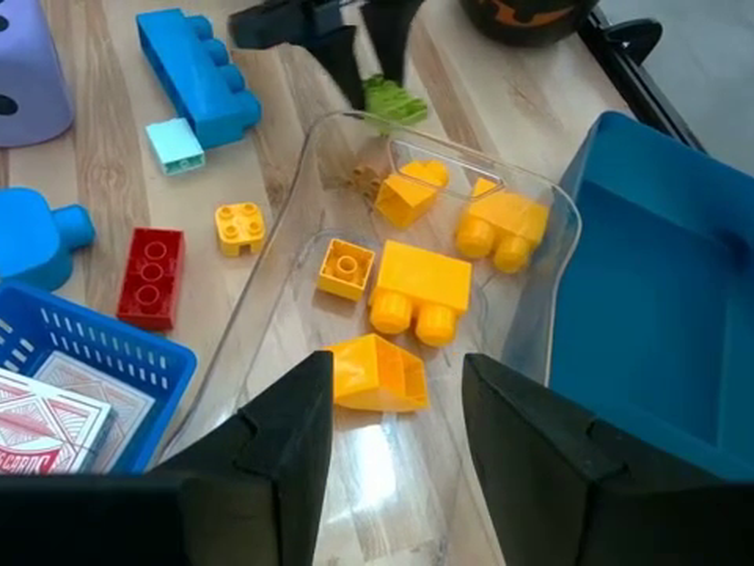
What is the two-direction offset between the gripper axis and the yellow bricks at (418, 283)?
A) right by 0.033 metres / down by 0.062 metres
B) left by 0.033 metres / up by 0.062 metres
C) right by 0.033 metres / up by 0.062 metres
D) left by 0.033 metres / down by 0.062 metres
A)
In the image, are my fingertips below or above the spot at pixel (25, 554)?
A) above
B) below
A)
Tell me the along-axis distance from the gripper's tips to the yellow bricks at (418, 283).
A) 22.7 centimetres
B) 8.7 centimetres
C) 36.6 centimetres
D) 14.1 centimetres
A)
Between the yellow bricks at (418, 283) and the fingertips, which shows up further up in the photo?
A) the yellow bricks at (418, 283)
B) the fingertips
A)
